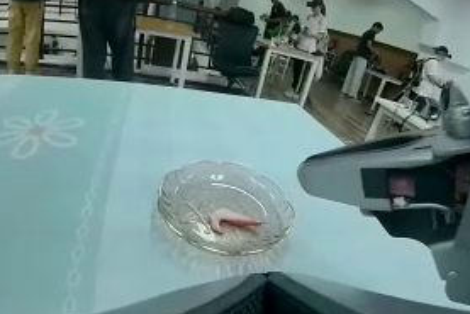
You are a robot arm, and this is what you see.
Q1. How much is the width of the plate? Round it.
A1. 16cm

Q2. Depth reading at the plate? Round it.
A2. 31cm

